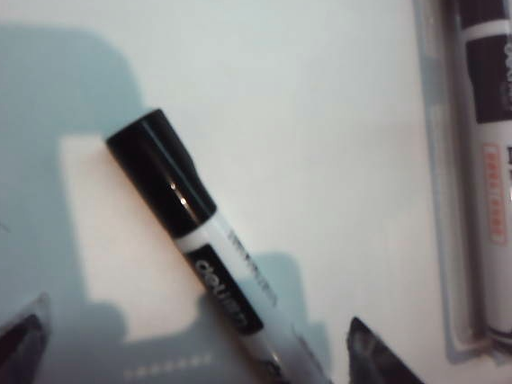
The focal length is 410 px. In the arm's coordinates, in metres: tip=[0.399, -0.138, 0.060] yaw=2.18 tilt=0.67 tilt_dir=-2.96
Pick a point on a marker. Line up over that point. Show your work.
Marker: at (196, 250)
Where the gripper would land: (174, 309)
Offset right in the image: about 0.003 m
Offset up in the image: about 0.018 m
Image right, in the arm's axes = (cos(yaw), sin(yaw)) = (cos(2.18), sin(2.18)) = (-0.572, 0.820)
Image up, in the arm's axes = (-sin(yaw), cos(yaw)) = (-0.820, -0.572)
Move = offset right * image right + offset up * image up = 0.003 * (-0.572, 0.820) + 0.018 * (-0.820, -0.572) = (-0.016, -0.008) m
Target = tip + move = (0.399, -0.138) + (-0.016, -0.008) = (0.383, -0.146) m
Distance to move = sqrt((-0.016)^2 + (-0.008)^2) = 0.018 m
Already lined up (within 0.02 m)? 0.018 < 0.02, so yes
